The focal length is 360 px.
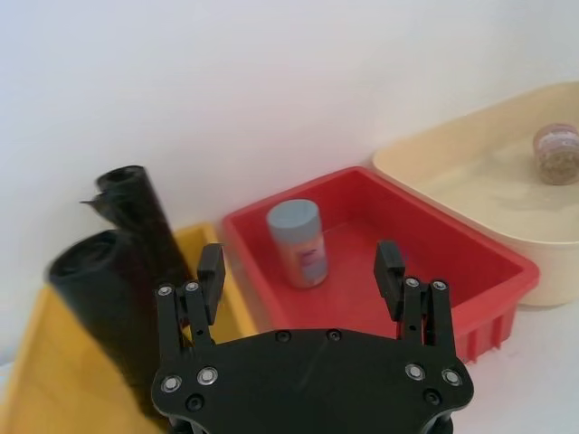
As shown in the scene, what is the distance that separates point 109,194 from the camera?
281 mm

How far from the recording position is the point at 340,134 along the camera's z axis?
15.99 inches

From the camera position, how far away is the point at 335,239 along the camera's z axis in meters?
0.42

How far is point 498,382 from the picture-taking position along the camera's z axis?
0.26 meters

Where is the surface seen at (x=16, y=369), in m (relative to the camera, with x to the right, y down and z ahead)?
(-0.204, 0.113, 0.264)

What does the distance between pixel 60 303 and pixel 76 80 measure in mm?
219

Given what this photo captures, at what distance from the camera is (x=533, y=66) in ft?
1.57

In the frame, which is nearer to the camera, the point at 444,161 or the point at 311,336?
the point at 311,336

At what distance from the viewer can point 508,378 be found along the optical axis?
0.26 m

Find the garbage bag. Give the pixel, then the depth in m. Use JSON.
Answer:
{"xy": [99, 307], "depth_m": 0.196}

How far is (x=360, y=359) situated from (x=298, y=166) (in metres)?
0.32

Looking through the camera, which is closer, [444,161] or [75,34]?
[75,34]

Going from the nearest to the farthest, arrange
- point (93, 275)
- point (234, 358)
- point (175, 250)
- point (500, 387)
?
point (234, 358) → point (93, 275) → point (500, 387) → point (175, 250)

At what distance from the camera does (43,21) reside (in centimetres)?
27.1

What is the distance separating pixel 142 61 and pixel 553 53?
526 millimetres

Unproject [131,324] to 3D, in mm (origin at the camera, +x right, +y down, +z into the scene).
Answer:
(-93, 63, 210)

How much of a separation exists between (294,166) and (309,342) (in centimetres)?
30.7

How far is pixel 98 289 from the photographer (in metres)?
0.19
